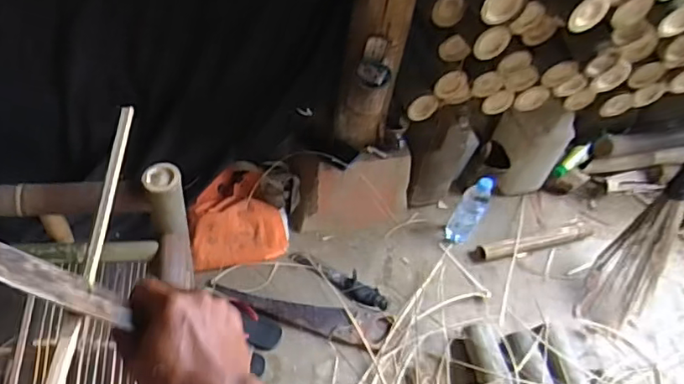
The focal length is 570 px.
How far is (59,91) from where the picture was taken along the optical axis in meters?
1.296

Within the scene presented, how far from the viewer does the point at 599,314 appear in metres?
1.525

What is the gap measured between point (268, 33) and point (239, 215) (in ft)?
1.473

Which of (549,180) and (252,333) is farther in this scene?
(549,180)

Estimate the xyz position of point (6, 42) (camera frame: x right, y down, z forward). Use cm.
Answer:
(-80.7, -36.7, 126.7)

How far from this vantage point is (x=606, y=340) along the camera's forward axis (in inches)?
57.63

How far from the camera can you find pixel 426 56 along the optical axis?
1.311m

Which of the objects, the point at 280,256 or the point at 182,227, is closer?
the point at 182,227

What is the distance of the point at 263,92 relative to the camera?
4.814 feet

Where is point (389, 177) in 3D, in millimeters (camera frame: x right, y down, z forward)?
(102, -31, 1475)

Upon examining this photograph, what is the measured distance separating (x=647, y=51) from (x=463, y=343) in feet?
2.298

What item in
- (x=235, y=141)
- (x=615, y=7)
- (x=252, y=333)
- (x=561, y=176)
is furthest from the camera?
(x=561, y=176)

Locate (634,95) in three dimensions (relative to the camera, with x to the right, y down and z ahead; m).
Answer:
(0.629, -0.206, 1.494)

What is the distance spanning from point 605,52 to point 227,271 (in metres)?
0.902

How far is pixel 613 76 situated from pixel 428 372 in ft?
2.347

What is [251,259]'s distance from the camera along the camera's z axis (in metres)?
1.440

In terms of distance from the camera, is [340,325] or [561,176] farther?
[561,176]

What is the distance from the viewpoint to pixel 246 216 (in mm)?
1462

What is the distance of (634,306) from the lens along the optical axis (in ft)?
4.973

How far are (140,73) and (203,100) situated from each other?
0.191 meters

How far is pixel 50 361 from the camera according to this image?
95.7cm

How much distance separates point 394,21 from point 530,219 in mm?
705

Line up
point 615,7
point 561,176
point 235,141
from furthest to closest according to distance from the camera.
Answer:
point 561,176
point 235,141
point 615,7
